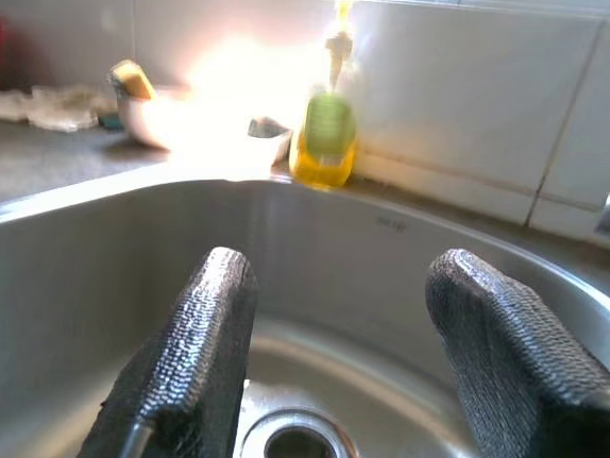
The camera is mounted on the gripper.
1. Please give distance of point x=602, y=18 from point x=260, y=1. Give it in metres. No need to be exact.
around 0.35 m
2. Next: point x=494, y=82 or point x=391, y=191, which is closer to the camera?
point x=494, y=82
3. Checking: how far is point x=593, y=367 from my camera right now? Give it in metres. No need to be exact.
around 0.06 m
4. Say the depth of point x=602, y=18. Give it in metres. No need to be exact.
around 0.36 m
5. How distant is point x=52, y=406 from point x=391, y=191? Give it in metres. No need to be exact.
around 0.38 m
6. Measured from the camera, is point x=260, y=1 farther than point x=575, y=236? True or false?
true
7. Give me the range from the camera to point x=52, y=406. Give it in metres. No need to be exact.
around 0.37 m
